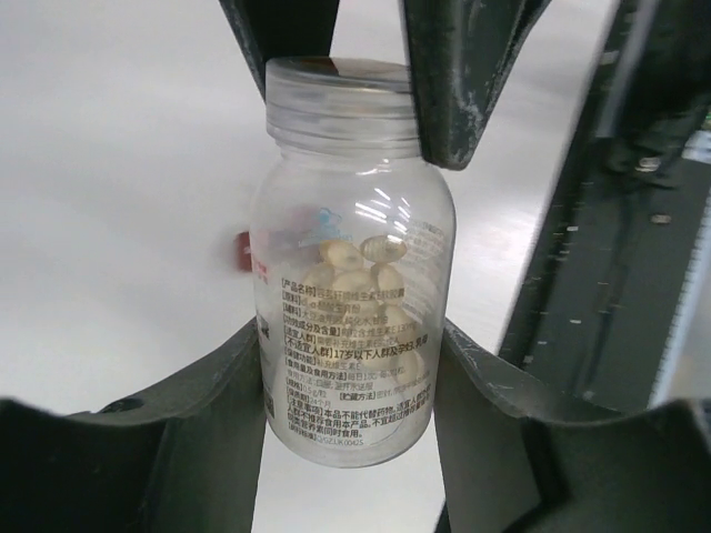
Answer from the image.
**what is distance of the pills near x=353, y=264 to the camera
(Unit: inches) Number only.**
3.7

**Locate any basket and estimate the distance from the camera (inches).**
Not in this picture.

**I want to know how far point x=359, y=283 is from the camera. (Unit: inches) Number only.**
3.8

**camera to point x=647, y=120 distance pls
(Unit: inches) Number only.**
16.6

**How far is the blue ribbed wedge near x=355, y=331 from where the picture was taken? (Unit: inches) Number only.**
Not in the image.

